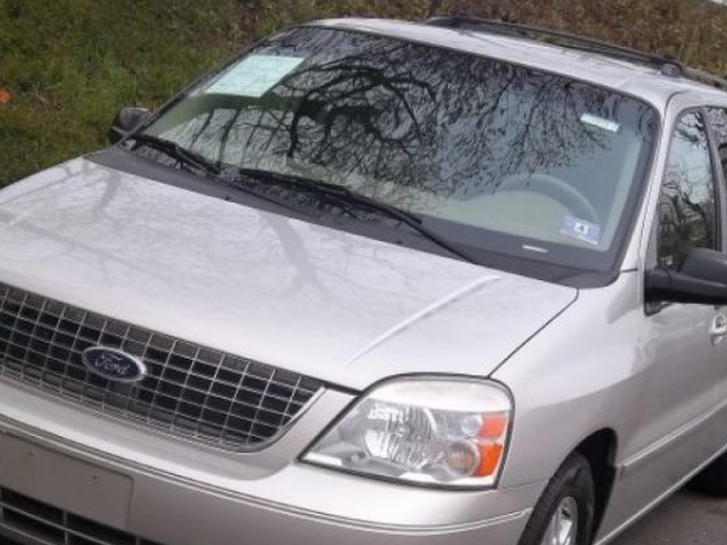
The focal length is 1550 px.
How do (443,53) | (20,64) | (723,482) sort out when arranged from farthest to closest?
(20,64) > (723,482) > (443,53)

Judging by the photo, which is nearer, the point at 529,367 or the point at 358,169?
the point at 529,367

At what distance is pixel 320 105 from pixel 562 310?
141cm

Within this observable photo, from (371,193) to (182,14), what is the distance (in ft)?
28.8

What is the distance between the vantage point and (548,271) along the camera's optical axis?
4575 millimetres

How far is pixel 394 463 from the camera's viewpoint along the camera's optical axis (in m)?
3.81

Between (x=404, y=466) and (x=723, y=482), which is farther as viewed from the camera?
(x=723, y=482)

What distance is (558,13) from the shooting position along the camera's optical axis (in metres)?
19.3

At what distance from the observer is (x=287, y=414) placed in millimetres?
3797

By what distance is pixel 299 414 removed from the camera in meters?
3.78

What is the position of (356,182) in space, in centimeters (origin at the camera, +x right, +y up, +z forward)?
(-2, 29, 497)

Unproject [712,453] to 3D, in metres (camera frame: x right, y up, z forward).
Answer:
(1.43, -0.75, 6.44)

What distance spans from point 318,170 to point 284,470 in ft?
4.92

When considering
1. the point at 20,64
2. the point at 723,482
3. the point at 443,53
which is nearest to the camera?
the point at 443,53

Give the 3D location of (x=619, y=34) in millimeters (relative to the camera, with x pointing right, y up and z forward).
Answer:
(3184, 2961, 19547)

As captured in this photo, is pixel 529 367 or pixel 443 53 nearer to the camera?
pixel 529 367

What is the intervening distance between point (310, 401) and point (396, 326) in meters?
0.35

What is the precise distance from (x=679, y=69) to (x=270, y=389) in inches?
126

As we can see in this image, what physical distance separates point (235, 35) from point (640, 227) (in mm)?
9093

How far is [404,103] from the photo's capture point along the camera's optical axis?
534 centimetres

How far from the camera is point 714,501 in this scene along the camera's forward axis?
7.40 meters

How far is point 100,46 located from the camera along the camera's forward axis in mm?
11782

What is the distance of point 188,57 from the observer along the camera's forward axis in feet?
40.8
